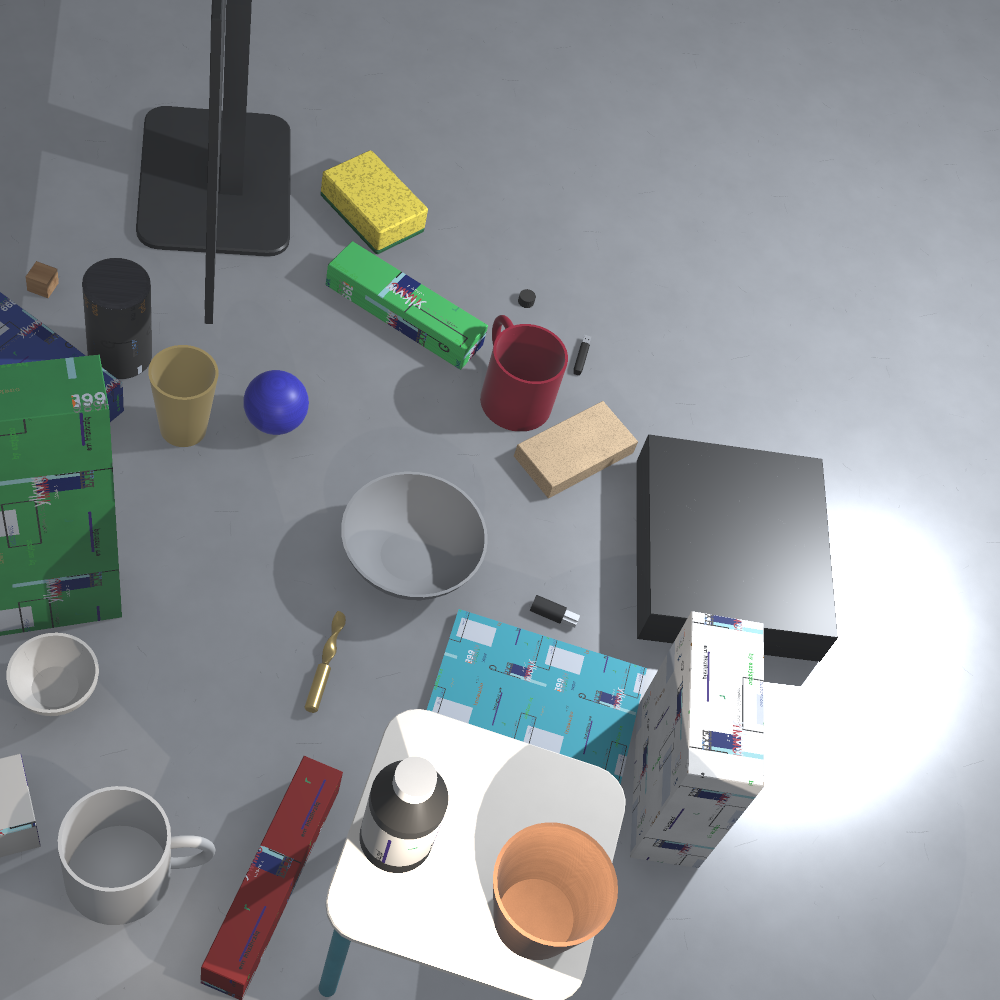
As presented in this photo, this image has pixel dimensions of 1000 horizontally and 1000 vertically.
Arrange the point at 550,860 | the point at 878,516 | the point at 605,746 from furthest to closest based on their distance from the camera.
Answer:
the point at 878,516 > the point at 605,746 > the point at 550,860

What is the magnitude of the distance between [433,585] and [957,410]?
0.677 m

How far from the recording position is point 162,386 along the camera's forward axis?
155.6cm

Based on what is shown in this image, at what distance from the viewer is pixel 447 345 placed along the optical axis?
5.512 feet

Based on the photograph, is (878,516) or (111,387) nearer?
(111,387)

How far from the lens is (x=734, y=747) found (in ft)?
4.205

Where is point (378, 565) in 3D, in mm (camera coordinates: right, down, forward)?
(-121, 65, 1539)

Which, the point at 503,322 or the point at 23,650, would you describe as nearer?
the point at 23,650

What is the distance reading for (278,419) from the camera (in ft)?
5.131

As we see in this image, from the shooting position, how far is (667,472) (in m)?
1.604

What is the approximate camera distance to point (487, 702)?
4.827 ft

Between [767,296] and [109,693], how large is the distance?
900 millimetres

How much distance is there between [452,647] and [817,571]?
382mm

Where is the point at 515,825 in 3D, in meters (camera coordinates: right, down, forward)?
(0.012, 0.253, 1.201)

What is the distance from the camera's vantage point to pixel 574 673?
4.936 ft

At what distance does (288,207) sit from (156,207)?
148mm

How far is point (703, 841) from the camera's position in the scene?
4.508ft
